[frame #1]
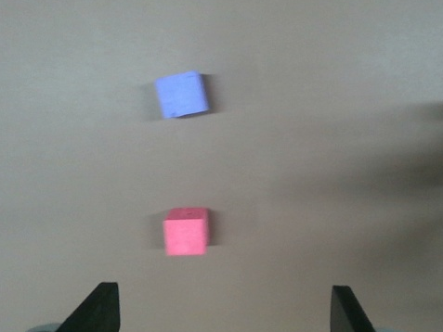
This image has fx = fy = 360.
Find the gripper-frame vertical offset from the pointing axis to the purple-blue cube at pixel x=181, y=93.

14.0 cm up

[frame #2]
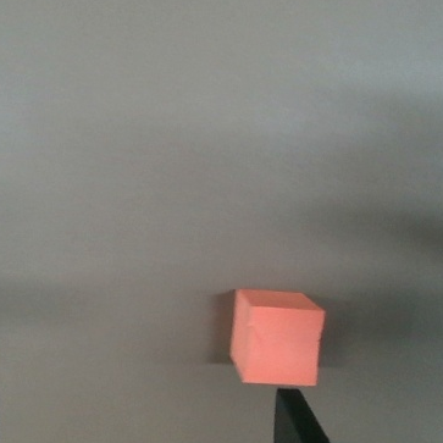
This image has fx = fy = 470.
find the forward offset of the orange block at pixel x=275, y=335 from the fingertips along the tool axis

20.4 cm

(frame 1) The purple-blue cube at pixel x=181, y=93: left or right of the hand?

left

